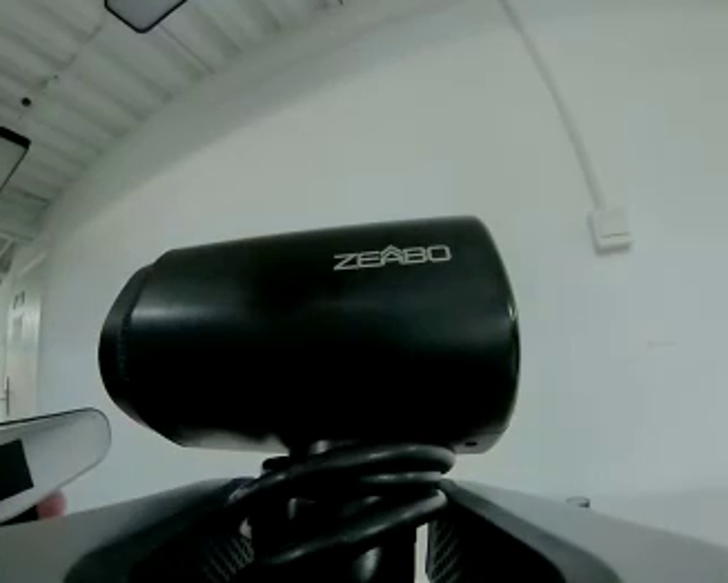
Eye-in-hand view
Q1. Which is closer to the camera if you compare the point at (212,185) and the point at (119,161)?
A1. The point at (212,185).

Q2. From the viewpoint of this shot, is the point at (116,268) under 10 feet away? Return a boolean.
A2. True

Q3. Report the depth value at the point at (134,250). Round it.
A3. 5 feet.

